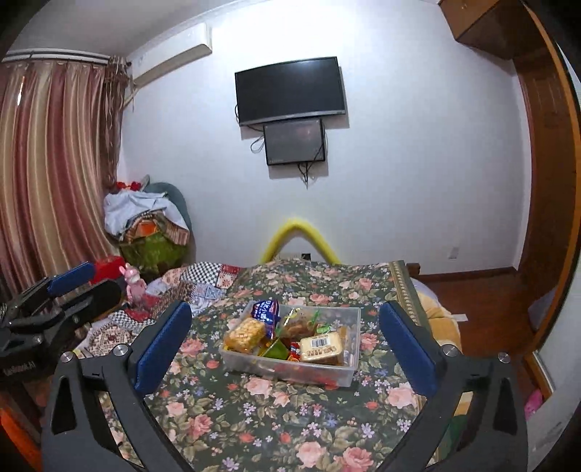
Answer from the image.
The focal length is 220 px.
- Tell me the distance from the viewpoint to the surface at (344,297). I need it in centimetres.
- 64.7 centimetres
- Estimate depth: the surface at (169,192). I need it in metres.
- 1.647 metres
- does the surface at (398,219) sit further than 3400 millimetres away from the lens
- No
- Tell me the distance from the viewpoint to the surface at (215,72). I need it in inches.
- 52.4 inches
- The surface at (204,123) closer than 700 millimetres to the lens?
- No
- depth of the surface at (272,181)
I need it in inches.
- 61.1 inches
